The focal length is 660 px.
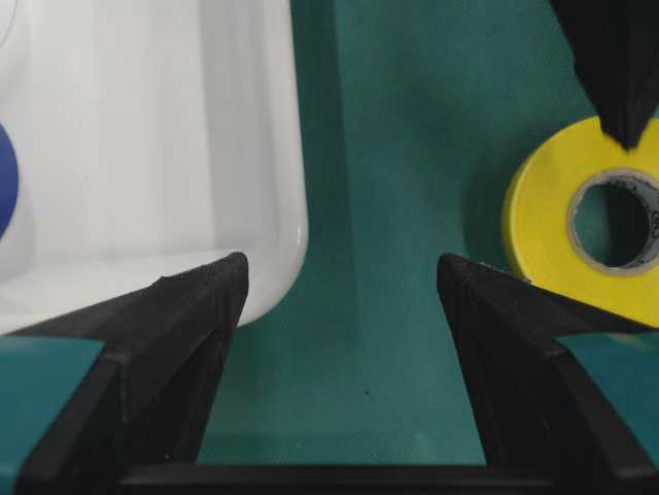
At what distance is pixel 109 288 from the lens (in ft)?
0.803

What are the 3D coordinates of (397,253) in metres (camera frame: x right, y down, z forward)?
(0.030, 0.004, 0.245)

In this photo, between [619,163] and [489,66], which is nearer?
[619,163]

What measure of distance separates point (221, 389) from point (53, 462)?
0.539 ft

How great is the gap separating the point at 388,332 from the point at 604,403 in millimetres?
158

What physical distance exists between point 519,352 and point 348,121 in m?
0.156

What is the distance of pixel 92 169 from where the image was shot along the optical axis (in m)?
0.258

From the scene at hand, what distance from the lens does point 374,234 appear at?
0.246 metres

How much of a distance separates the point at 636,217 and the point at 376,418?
120 millimetres

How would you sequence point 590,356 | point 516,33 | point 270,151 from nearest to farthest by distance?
point 590,356, point 270,151, point 516,33

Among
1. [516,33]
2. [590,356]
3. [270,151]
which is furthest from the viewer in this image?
[516,33]

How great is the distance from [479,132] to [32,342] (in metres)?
0.186

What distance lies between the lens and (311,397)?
24.6 cm

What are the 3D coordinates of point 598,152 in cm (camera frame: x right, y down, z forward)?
(9.5, -3.1, 22.1)

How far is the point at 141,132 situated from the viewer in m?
0.256

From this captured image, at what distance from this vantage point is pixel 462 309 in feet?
0.476

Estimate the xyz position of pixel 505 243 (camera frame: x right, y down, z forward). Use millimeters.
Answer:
(65, 0, 229)

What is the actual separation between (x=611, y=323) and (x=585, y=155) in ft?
0.427

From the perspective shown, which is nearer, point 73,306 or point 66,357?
point 66,357

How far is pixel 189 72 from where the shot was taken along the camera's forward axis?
0.255 m

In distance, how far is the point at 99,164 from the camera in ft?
0.845

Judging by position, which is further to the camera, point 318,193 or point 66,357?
point 318,193

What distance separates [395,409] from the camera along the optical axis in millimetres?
243
